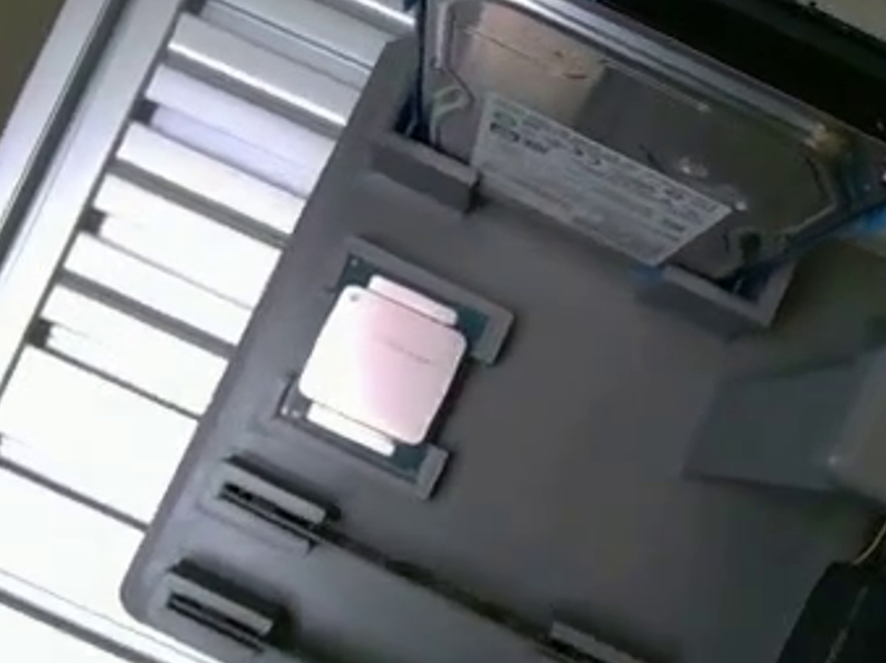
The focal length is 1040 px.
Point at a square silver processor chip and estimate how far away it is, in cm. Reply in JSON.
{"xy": [384, 362], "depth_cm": 31.5}
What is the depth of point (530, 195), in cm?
29.5
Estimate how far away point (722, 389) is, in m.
0.328
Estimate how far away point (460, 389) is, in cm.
32.8
